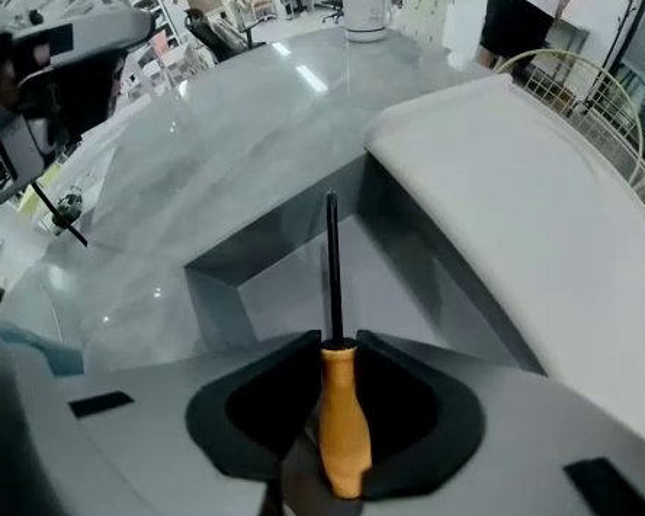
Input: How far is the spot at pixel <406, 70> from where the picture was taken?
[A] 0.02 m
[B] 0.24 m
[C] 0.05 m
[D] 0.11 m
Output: [B] 0.24 m
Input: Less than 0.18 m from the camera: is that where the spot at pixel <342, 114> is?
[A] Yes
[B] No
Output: [B] No
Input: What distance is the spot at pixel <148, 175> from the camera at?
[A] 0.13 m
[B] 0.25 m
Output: [B] 0.25 m
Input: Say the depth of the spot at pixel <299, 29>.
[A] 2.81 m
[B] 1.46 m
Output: [A] 2.81 m
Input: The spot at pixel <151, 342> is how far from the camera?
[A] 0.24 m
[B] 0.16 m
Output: [B] 0.16 m
